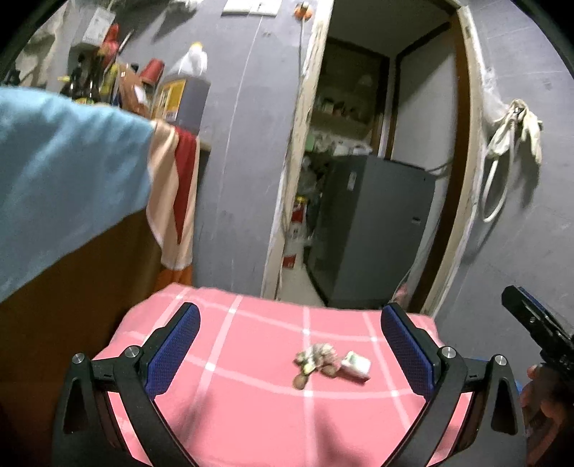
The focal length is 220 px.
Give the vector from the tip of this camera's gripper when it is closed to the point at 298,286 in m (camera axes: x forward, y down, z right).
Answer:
(1.268, 0.250, 0.065)

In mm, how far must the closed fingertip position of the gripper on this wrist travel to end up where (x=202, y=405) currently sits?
133

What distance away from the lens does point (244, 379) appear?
189mm

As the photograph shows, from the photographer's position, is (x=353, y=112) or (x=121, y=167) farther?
(x=353, y=112)

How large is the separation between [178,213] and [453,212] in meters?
0.951

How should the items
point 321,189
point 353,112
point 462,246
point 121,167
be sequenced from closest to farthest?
point 121,167 → point 462,246 → point 321,189 → point 353,112

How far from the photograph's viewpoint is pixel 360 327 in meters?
0.316

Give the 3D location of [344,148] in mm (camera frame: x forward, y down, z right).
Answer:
(1717, -799, 477)

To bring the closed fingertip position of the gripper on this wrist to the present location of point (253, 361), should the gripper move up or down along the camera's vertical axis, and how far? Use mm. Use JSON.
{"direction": "down", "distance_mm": 96}

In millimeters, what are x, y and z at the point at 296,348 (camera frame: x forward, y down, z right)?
(255, 134, 10)

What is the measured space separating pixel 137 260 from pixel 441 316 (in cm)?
111.1

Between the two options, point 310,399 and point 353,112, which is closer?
point 310,399

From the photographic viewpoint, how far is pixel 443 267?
0.753m

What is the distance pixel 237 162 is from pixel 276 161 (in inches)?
4.03

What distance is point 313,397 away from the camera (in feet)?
0.614

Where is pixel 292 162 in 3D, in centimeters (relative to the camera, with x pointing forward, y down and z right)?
(56.7, -21.3, 1.0)

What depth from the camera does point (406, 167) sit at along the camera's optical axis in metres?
0.945

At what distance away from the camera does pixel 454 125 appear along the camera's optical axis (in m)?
0.828

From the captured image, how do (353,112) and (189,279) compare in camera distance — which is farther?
(353,112)

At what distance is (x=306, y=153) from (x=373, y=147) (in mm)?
626

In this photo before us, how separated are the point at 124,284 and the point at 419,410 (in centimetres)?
39.8

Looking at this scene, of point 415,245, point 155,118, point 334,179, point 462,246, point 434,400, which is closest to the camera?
point 434,400

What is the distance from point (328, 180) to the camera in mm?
1350

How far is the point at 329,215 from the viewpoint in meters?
1.299

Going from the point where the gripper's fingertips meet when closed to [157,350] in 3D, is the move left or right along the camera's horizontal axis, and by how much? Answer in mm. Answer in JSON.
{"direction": "left", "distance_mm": 49}

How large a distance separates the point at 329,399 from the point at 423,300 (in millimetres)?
863

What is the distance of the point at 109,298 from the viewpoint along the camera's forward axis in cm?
19.4
